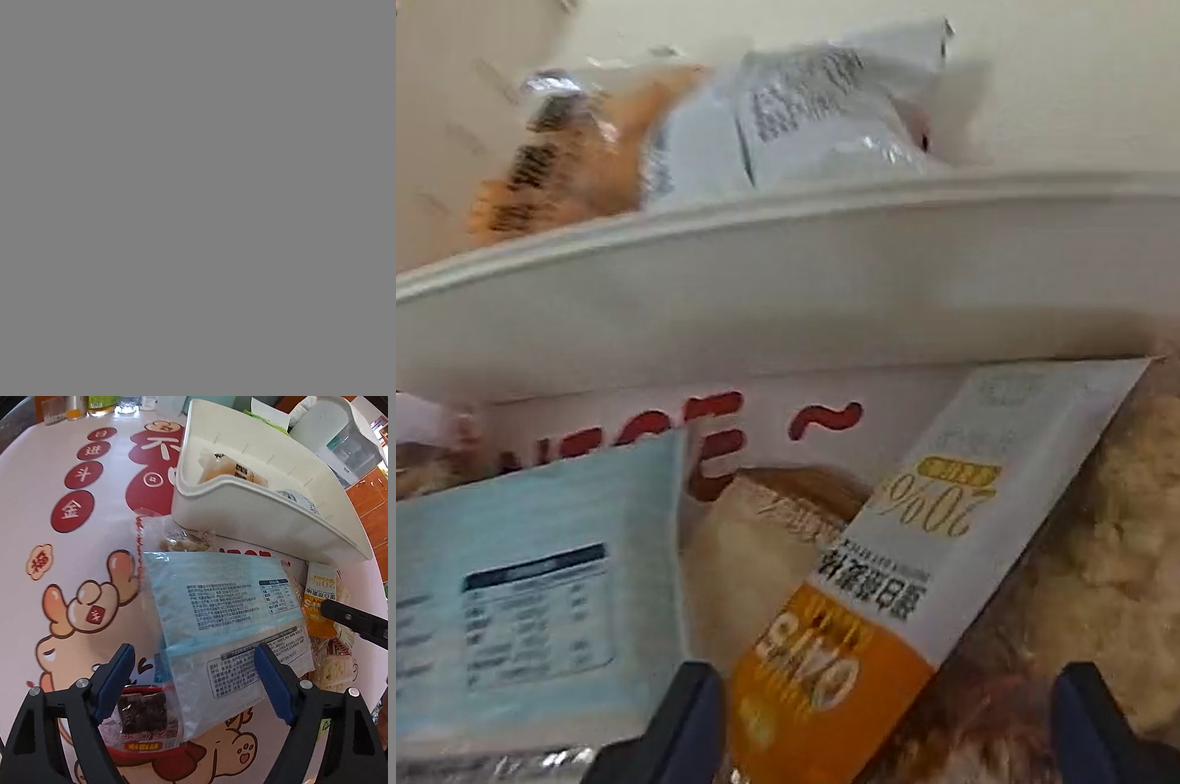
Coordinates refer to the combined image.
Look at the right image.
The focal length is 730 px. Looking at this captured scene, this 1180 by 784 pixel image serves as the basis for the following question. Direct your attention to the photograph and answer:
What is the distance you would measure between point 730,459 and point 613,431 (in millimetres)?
42

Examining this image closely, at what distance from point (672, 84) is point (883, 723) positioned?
0.192m

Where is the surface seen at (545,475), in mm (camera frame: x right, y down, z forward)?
(-63, 20, 179)

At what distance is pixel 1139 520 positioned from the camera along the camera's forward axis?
0.439 feet

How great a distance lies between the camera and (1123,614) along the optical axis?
0.426 ft

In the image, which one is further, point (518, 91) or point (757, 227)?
point (518, 91)

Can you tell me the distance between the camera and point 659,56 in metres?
0.282

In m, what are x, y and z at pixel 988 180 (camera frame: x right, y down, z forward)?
(0.031, -0.035, 0.110)

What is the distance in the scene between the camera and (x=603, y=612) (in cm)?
15.4

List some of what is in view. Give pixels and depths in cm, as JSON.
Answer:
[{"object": "orange-and-white bar packet", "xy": [886, 599], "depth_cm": 13.4}, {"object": "white bin", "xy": [886, 268], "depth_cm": 13.9}, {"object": "large light-blue packet", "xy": [473, 611], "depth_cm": 16.2}]

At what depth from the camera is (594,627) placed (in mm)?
153

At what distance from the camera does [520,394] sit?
0.741ft

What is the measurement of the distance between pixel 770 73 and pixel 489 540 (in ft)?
0.438

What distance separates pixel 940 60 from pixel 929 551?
0.454 feet

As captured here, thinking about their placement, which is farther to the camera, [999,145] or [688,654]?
[999,145]

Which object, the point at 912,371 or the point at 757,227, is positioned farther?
the point at 912,371

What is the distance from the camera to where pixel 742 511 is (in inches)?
7.04

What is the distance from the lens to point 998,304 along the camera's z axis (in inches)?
5.93
